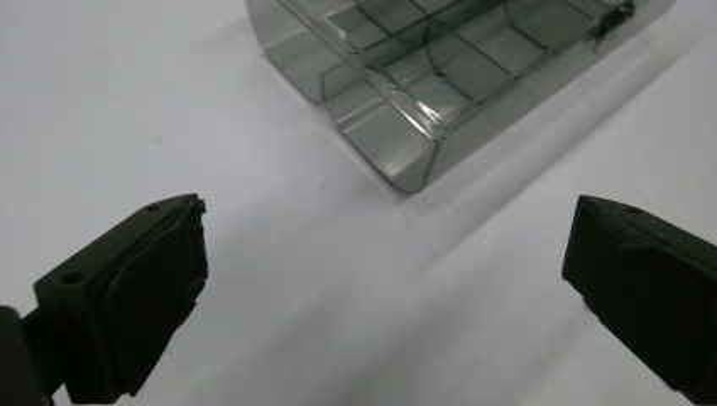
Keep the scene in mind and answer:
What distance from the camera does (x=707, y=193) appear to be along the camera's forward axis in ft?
0.52

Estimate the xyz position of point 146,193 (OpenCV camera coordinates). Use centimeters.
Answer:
(-8.8, -0.4, 15.2)

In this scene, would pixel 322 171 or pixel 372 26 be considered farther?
pixel 372 26

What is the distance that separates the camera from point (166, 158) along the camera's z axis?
0.16m

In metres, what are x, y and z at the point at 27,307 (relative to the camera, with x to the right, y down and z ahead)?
(-0.118, 0.037, 0.130)

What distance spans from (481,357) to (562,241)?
2.29 inches

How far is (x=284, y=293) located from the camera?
134 millimetres

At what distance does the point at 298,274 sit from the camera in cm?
13.7

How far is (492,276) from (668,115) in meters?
0.13

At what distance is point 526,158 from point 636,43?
0.360 feet

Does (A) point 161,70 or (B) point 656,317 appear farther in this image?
(A) point 161,70

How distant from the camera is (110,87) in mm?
179

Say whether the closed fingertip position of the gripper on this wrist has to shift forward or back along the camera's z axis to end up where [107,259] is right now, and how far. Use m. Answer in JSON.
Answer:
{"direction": "back", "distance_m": 0.053}

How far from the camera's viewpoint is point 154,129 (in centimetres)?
16.7

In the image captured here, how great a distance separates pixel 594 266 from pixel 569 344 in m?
0.06

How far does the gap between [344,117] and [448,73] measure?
0.06 m

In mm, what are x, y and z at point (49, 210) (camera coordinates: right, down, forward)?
(-125, 3, 147)

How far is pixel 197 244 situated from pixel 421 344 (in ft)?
0.27

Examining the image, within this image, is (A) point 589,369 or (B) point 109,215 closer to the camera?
(A) point 589,369

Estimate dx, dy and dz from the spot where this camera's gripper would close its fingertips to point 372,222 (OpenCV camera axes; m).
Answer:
(-0.004, 0.000, 0.034)

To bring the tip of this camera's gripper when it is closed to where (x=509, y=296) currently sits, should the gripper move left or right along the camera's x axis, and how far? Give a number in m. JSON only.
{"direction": "right", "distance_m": 0.046}

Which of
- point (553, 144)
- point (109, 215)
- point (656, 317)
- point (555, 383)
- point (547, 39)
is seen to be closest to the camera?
point (656, 317)

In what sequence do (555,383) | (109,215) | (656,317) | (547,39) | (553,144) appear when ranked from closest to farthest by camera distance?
(656,317) < (555,383) < (109,215) < (553,144) < (547,39)

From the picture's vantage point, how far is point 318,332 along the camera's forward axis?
5.04 inches

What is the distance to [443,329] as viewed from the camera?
129 mm

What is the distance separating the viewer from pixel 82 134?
165mm

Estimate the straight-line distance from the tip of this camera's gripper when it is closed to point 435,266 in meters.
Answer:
0.04
